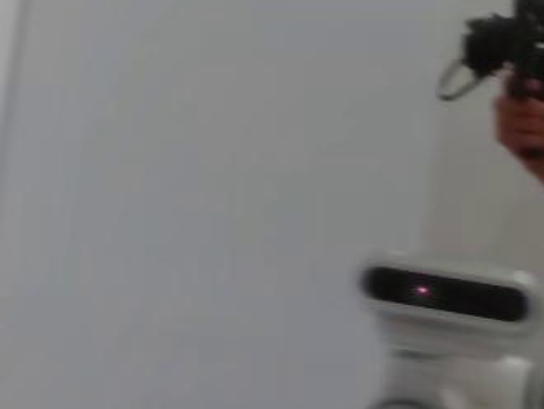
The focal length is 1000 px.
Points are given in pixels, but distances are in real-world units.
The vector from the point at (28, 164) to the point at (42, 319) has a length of 14 centimetres.
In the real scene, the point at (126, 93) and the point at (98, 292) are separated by 18 centimetres, point to point.
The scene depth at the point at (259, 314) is 88 centimetres.
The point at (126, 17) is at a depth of 90 centimetres.
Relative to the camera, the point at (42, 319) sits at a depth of 88 centimetres.
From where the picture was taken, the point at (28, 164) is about 89 centimetres away.
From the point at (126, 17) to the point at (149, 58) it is 4 centimetres.
